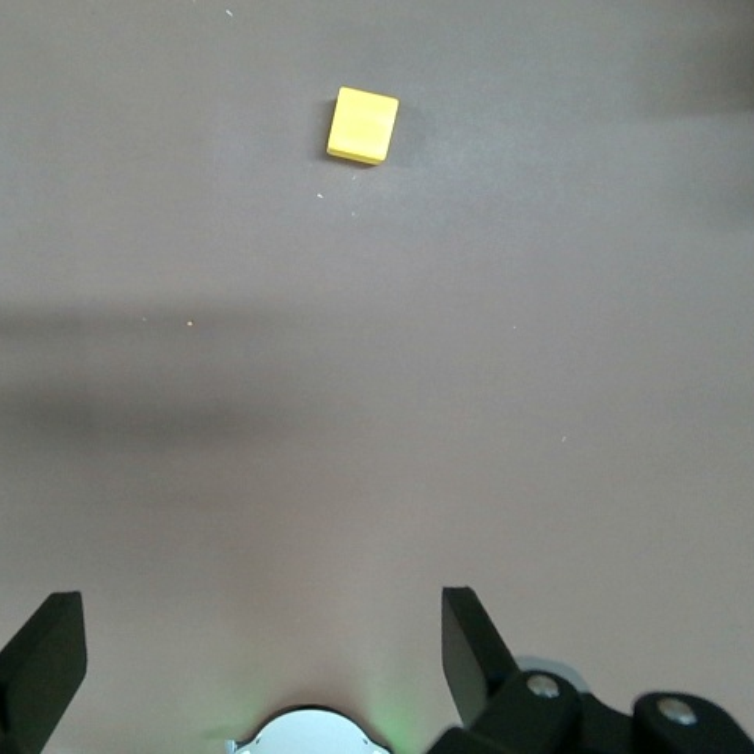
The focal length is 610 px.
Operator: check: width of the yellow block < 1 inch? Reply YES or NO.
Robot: NO
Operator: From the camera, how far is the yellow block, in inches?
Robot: 20.0 inches
